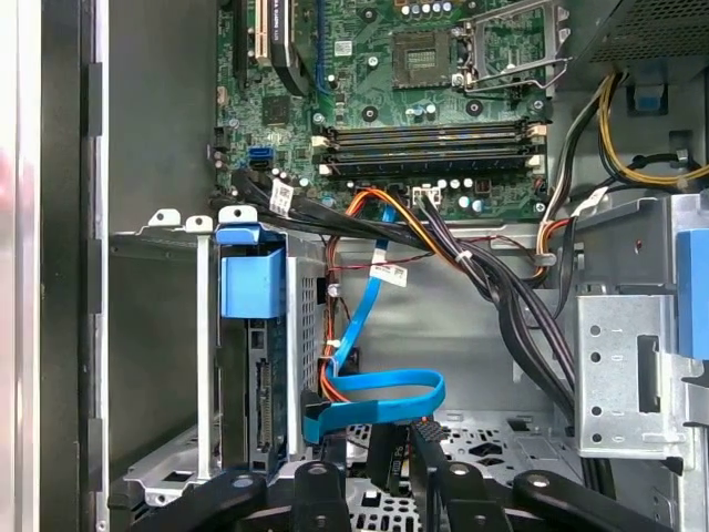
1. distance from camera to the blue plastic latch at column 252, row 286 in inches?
7.4 inches
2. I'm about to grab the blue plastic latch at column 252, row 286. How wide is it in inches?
1.0 inches
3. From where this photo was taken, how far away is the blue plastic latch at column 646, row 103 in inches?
12.1 inches
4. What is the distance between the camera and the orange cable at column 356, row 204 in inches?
11.3 inches
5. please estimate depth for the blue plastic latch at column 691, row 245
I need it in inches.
6.0 inches
